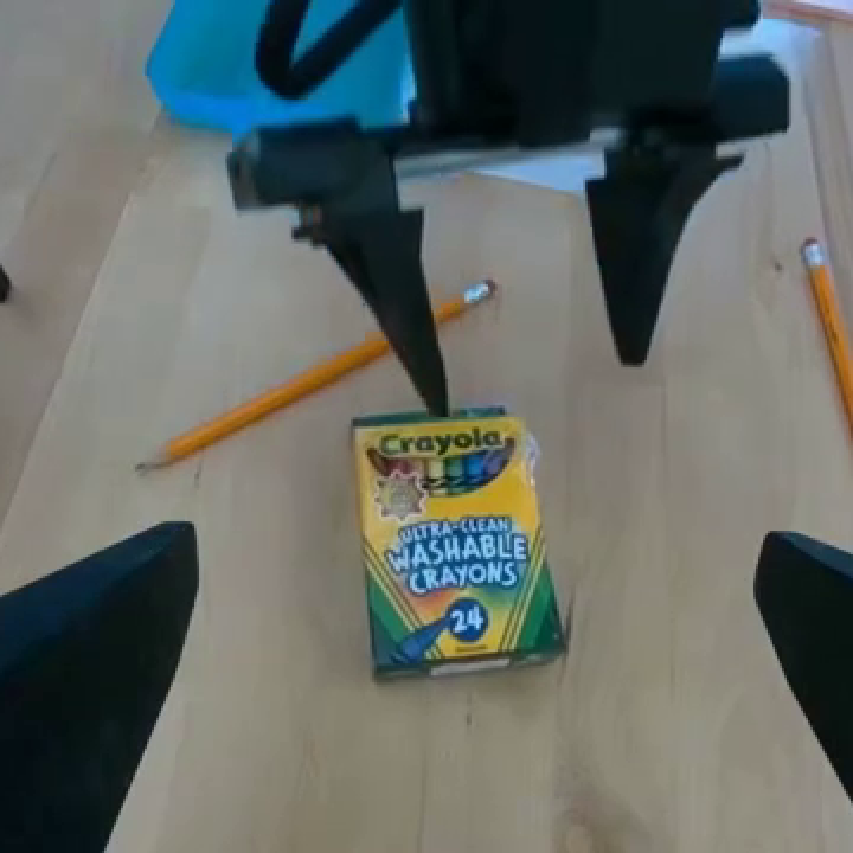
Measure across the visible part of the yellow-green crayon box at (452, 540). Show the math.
Actual size ≈ 7.0 cm
Opposite edges: (362, 549), (541, 532)
Size in the image = √((541 − 362)² + (549 − 532)²) = 180 px
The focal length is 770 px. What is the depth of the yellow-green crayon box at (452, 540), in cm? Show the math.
Distance from the camera = focal length × actual size ÷ size in the image = 770 × 7.0 ÷ 180 = 29.9 cm
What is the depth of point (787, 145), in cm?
45.0
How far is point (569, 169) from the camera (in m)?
0.41
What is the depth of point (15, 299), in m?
0.37
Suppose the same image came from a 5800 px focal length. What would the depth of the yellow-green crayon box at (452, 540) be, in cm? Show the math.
Distance from the camera = focal length × actual size ÷ size in the image = 5800 × 7.0 ÷ 180 = 225.6 cm
